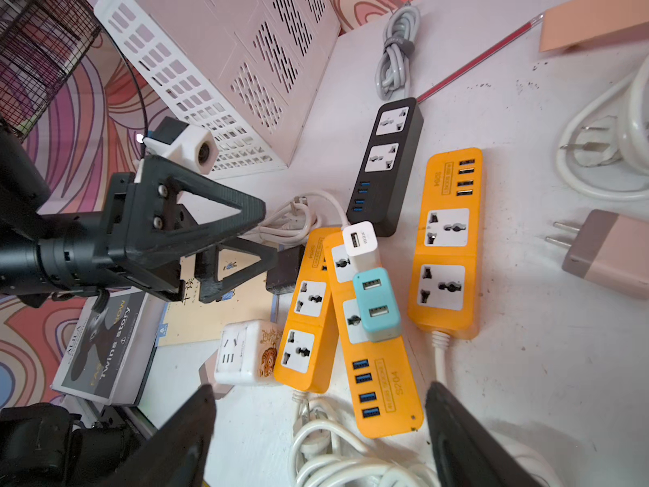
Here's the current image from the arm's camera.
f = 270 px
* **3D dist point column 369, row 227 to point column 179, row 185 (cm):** 14
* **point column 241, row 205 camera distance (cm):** 19
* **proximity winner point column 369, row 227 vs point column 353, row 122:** point column 369, row 227
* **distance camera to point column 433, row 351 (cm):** 23
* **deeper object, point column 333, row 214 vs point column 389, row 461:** point column 333, row 214
